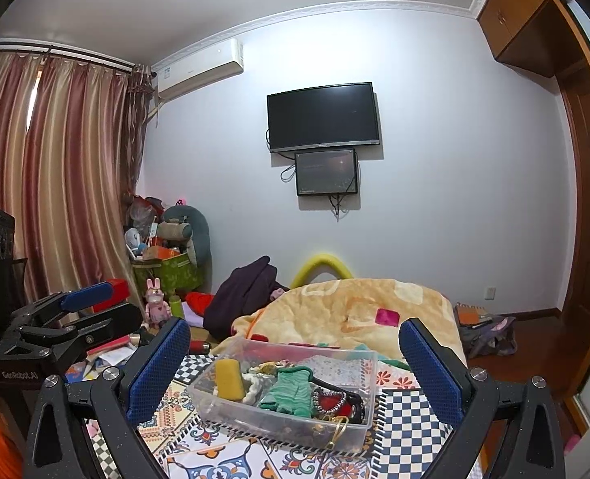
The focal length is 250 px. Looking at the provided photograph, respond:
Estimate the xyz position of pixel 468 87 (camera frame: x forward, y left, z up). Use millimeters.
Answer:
(1197, -1211, 1085)

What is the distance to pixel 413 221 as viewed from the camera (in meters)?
1.505

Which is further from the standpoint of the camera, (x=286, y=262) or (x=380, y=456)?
(x=286, y=262)

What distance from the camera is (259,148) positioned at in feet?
5.608

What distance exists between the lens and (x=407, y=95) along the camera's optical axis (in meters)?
1.353

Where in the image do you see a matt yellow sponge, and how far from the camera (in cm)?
[229, 378], 31.5 cm

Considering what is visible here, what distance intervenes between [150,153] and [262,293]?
1.873m

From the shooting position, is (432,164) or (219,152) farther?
(219,152)

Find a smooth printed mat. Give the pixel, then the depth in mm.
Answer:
(414, 424), 260 mm

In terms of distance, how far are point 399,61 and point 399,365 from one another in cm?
181.1

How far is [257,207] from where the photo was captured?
1.792m

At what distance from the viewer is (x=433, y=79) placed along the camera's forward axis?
4.158 feet

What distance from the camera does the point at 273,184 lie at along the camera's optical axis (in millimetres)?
1728

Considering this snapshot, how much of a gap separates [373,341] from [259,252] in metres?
1.315

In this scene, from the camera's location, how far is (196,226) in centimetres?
182.7

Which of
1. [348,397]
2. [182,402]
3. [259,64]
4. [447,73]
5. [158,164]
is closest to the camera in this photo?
[348,397]

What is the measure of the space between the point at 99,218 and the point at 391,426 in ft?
6.801

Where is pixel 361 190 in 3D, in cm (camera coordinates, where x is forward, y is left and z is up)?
(157.1, -42.9, 32.3)

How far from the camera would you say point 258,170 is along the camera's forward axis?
1.741 metres
